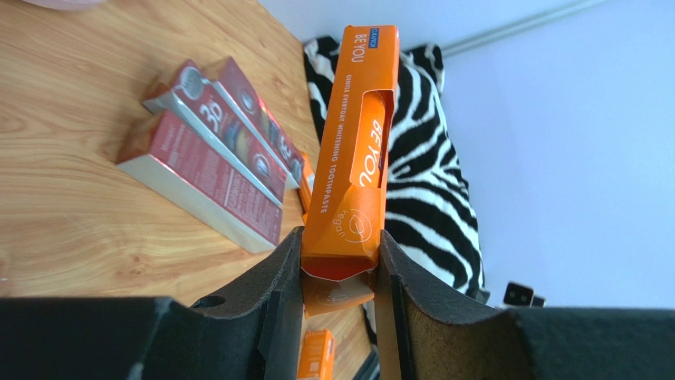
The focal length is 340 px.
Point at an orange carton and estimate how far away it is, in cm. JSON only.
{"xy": [345, 218], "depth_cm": 13.1}
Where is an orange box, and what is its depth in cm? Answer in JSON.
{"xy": [317, 352], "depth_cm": 47.9}
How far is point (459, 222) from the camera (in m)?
0.780
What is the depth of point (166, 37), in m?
0.378
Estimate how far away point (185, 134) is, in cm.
31.8
